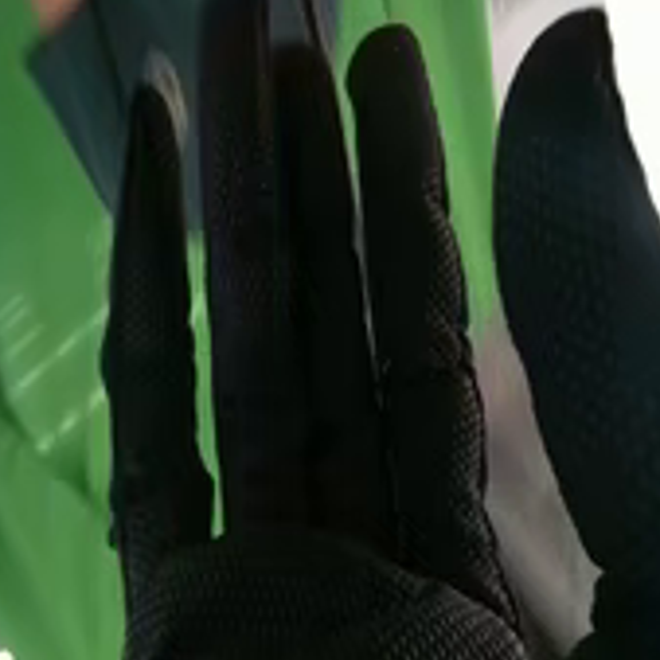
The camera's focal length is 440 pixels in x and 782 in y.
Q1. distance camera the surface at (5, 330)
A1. approx. 114.5 centimeters

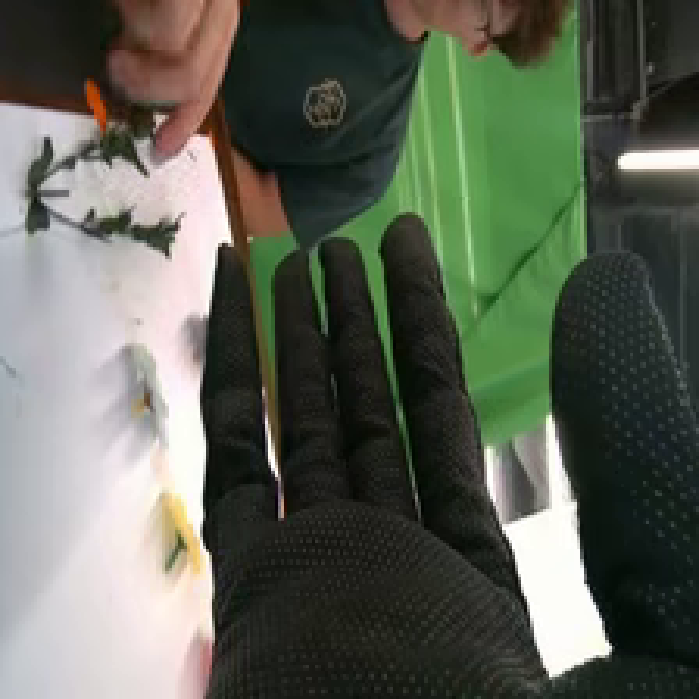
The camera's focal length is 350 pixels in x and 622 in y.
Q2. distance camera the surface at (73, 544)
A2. approx. 18.8 centimeters

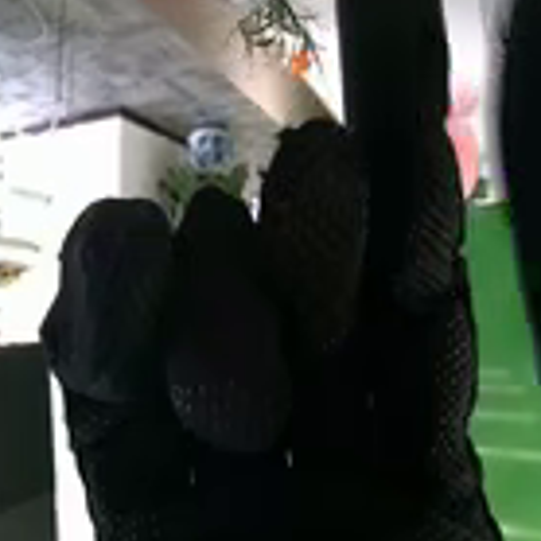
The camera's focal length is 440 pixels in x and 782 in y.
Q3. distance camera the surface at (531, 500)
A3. approx. 123.4 centimeters

